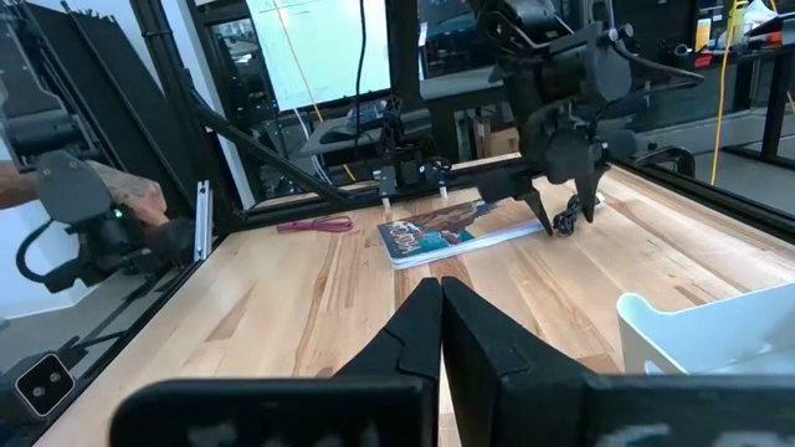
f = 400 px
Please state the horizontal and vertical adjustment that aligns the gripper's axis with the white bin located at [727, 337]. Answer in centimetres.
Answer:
You'd move 20.8 centimetres to the right and 11.2 centimetres down.
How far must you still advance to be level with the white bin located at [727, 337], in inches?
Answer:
Estimated 5.1 inches.
